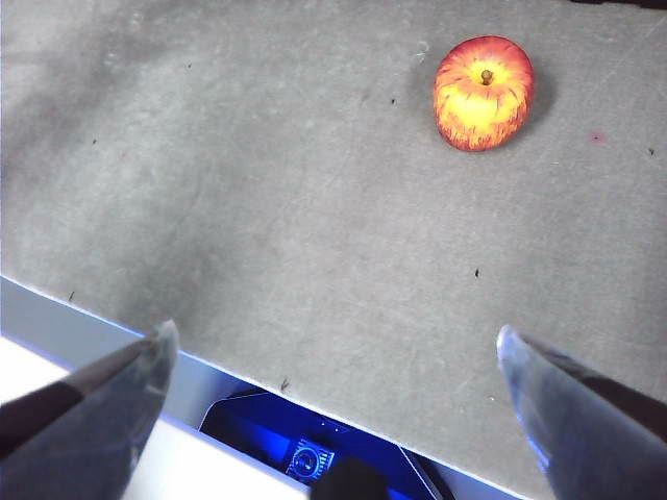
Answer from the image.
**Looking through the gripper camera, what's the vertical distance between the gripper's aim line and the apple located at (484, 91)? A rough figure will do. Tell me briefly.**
Roughly 57 mm up.

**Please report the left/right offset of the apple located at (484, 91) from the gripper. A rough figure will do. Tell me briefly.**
Around 94 mm right.

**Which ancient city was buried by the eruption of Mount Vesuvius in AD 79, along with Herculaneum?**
Pompeii

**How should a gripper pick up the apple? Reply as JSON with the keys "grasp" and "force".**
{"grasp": "close the fingers on opposite sides around its middle", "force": "gentle but firm, to avoid bruising or slipping"}

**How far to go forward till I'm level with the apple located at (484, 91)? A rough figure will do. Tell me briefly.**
Something like 210 mm.

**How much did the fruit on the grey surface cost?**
I can't tell its price from the photo.

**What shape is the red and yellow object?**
It is roundish, narrowing a little toward one end.

